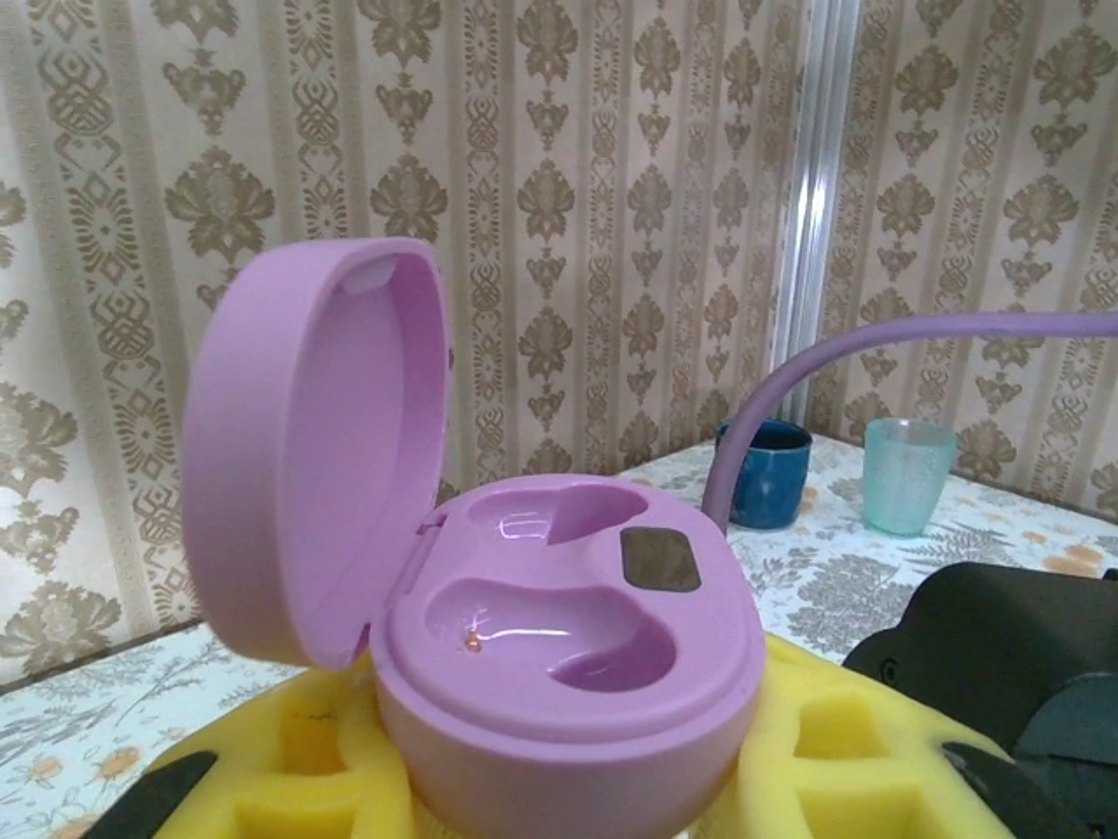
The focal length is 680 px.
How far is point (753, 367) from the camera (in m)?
0.935
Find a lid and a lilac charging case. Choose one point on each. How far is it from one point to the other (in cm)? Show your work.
Lid: at (317, 406), depth ≈ 7.1 cm
Lilac charging case: at (556, 624), depth ≈ 7.3 cm
Gap in the image plane ≈ 3.4 cm
Depth gap = 7.3 - 7.1 = 0.2 cm
Distance = sqrt(gap in the image plane^2 + depth gap^2) = sqrt(3.4^2 + 0.2^2) = 3.4 cm
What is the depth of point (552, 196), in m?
0.637
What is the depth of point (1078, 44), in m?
0.662
